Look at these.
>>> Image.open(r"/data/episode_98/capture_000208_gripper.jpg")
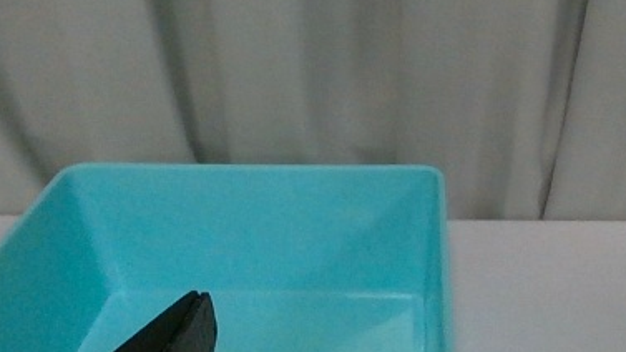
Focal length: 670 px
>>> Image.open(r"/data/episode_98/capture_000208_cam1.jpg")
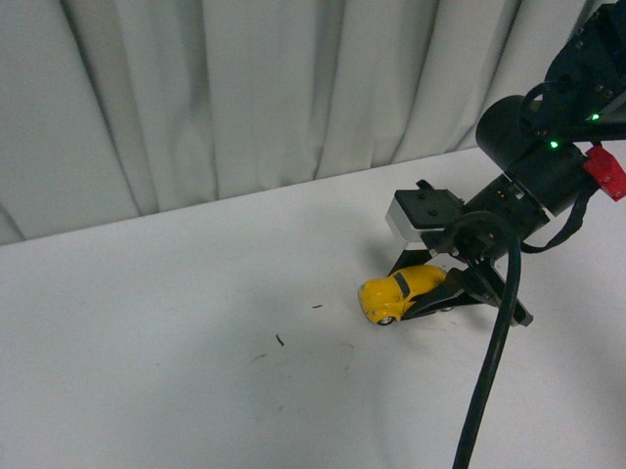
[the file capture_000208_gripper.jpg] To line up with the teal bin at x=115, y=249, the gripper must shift left.
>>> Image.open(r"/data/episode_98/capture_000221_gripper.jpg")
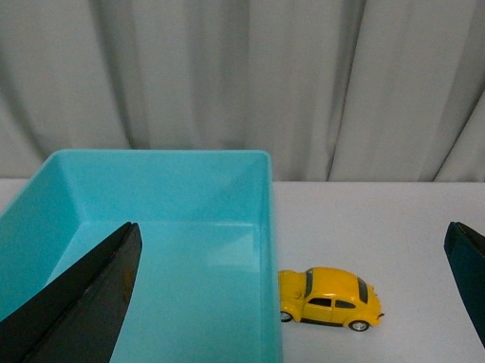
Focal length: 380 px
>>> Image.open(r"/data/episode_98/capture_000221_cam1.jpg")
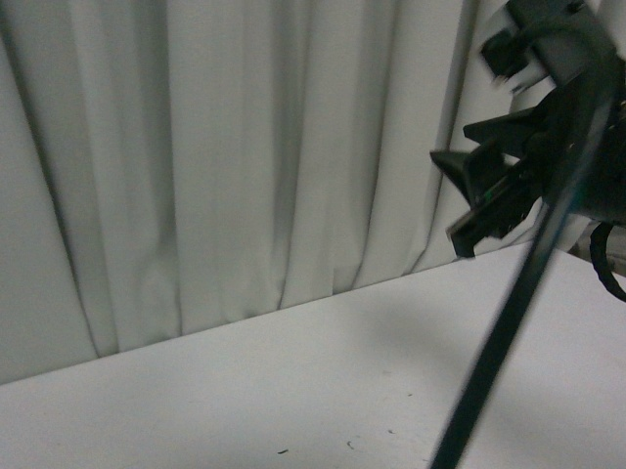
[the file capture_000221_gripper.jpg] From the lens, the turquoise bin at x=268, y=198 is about 37 cm away.
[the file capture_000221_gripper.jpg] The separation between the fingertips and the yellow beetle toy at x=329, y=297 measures 27 cm.
